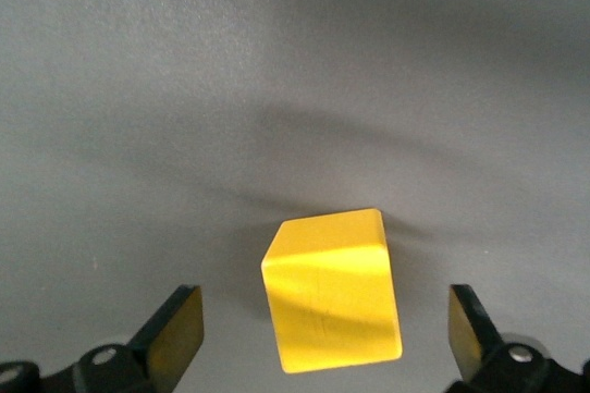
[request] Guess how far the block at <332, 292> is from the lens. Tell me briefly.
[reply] Along the camera's viewing axis, the block at <332, 292> is 6.2 inches out.
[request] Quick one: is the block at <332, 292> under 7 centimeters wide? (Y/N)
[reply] Y.
